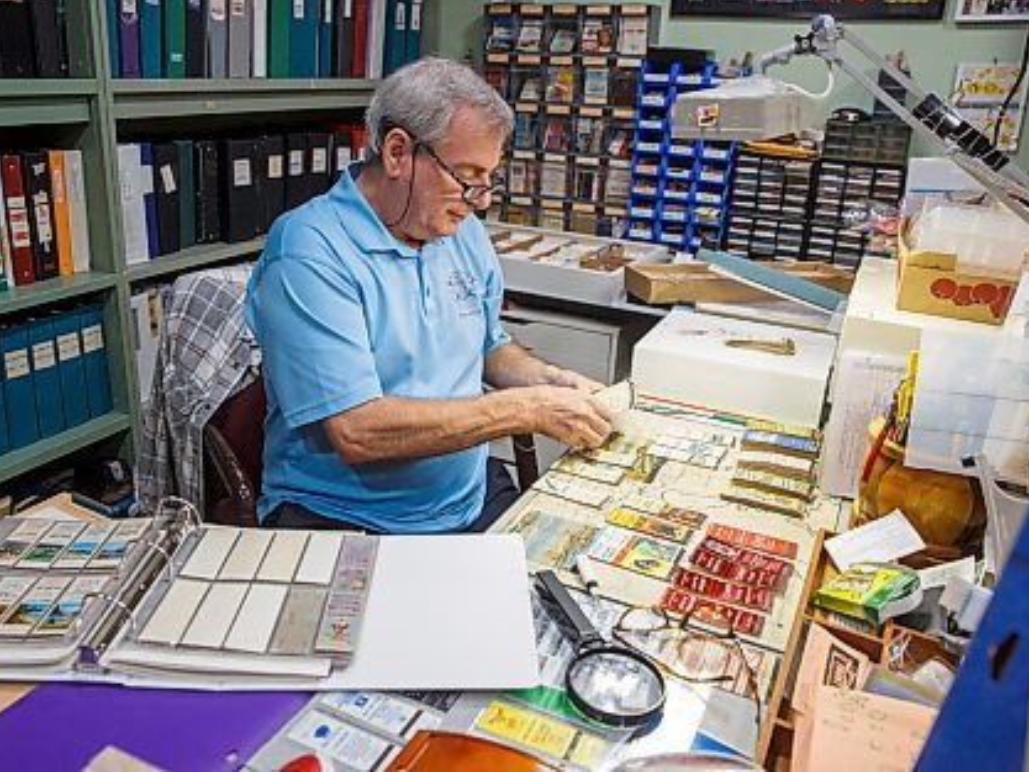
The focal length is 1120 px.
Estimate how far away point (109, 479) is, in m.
2.525
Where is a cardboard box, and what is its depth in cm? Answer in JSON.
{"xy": [719, 284], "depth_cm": 229.4}
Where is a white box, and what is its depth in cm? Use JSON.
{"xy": [734, 371], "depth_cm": 187.0}
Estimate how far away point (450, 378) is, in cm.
179.7
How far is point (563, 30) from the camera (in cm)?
288.1
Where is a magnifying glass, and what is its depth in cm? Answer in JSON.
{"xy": [603, 667], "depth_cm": 122.7}
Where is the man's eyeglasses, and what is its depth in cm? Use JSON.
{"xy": [467, 186], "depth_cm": 172.0}
